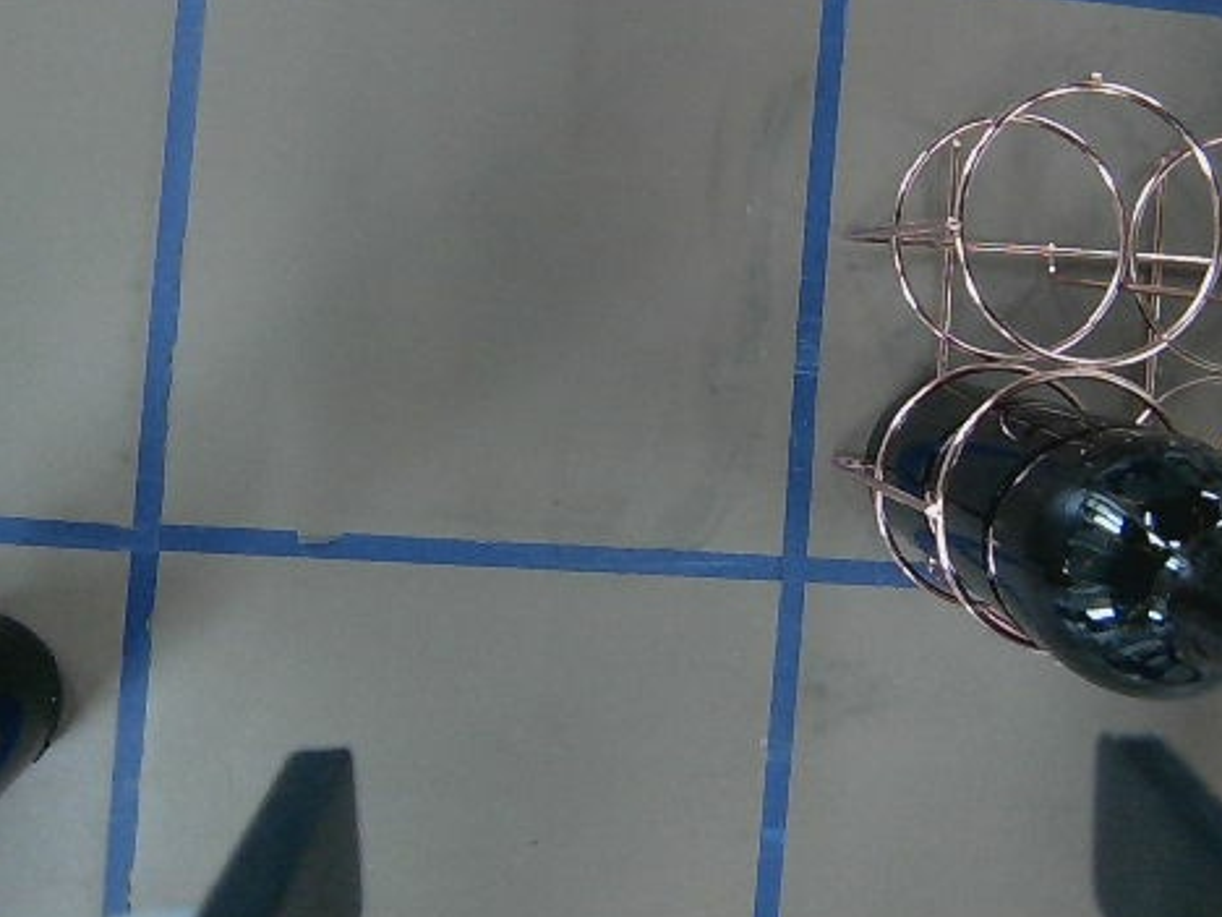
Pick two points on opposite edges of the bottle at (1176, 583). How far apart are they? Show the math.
Actual span ≈ 6.7 cm
Edge pixels: (1145, 693), (1216, 450)
Apparent span = √((1216 - 1145)² + (693 - 450)²) = 253 px
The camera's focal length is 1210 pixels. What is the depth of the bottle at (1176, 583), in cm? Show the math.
Depth = focal length × actual span / apparent span = 1210 × 6.7 / 253 = 32.0 cm
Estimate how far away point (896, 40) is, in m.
0.475
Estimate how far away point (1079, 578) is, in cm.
31.4
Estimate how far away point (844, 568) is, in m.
0.477
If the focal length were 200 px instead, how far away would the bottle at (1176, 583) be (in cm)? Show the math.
Depth = focal length × actual span / apparent span = 200 × 6.7 / 253 = 5.3 cm
